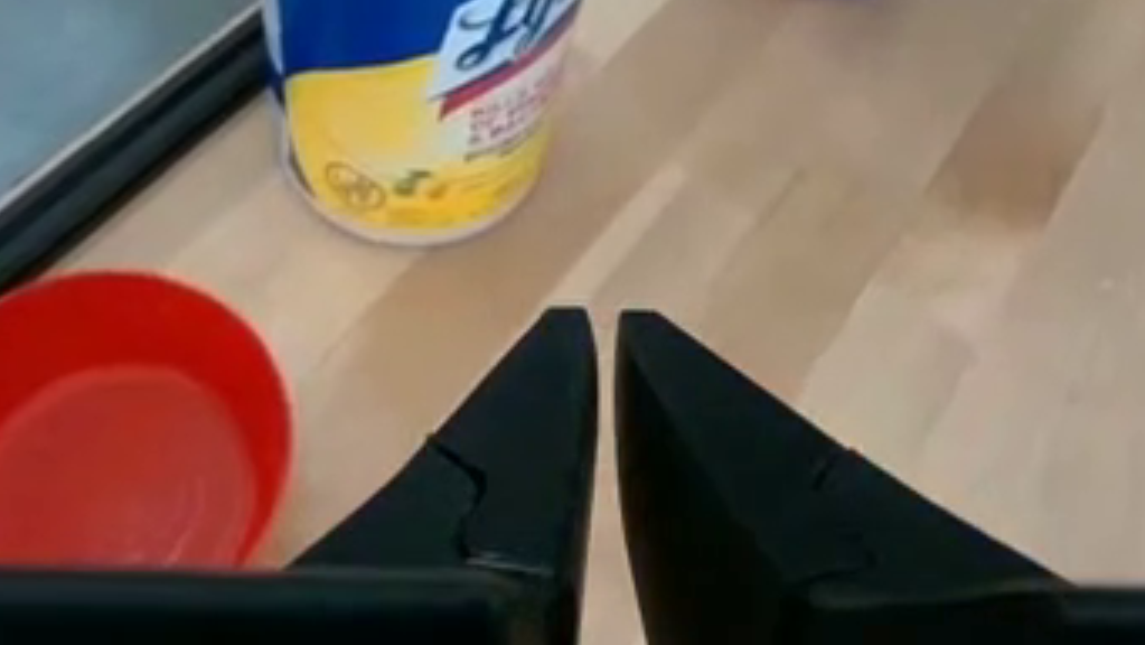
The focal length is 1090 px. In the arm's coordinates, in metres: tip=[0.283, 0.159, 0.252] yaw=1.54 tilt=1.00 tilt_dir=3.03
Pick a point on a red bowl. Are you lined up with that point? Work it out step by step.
Red bowl: pixel (88, 421)
Going straight down, the gripper lands: below the picture
Gap right in the picture ≈ -0.117 m
Gap up in the picture ≈ 0.102 m
Picture right, in the arm's axes = (cos(yaw), sin(yaw)) = (cos(1.54), sin(1.54)) = (0.031, 1.000)
Picture up, in the arm's axes = (-sin(yaw), cos(yaw)) = (-1.000, 0.031)
Move = gap right × picture right + gap up × picture up = -0.117 × (0.031, 1.000) + 0.102 × (-1.000, 0.031) = (-0.106, -0.114) m
Goal = tip + move = (0.283, 0.159) + (-0.106, -0.114) = (0.177, 0.045) m
Length of the move = √((-0.106)² + (-0.114)²) = 0.156 m
Lined up (within 0.02 m)? 0.156 ≥ 0.02, so no
